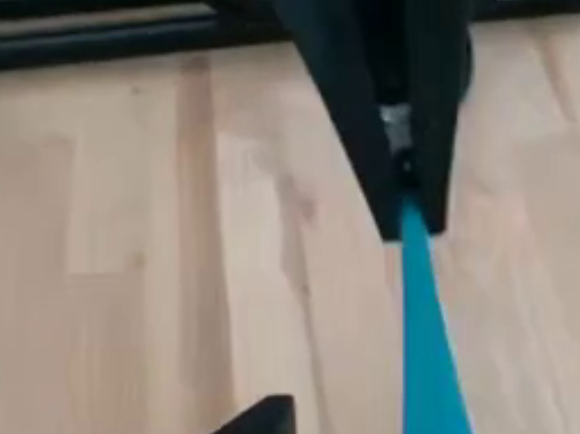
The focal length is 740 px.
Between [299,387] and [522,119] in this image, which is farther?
[522,119]

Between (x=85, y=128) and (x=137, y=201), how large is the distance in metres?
0.076

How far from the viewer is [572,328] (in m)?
0.393

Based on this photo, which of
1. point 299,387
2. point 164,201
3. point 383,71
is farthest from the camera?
point 164,201

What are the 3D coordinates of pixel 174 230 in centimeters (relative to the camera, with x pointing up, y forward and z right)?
(-0.9, 45.6, -6.9)

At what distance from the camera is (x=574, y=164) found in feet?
1.522

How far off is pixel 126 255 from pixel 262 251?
8.1cm

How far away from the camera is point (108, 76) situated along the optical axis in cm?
54.4

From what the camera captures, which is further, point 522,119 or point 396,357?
point 522,119

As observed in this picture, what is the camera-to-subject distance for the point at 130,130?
51.0 cm

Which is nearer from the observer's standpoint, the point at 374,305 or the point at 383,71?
the point at 383,71

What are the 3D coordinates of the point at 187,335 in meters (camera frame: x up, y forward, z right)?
(-0.066, 0.411, -0.056)

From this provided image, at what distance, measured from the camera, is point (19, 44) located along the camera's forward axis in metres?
0.548

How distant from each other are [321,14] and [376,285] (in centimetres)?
28.9

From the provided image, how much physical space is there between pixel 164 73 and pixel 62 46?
0.240ft

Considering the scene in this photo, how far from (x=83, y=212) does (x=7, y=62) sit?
14.9 centimetres

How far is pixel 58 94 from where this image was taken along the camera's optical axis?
0.537 metres

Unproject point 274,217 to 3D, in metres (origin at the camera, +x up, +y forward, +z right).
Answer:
(-0.001, 0.456, -0.009)

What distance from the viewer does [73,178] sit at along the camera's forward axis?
0.488 metres

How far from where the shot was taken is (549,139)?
0.479m

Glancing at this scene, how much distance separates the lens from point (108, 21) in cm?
56.2

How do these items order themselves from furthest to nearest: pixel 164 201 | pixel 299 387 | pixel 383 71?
pixel 164 201 > pixel 299 387 > pixel 383 71

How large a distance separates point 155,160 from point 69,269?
92 millimetres
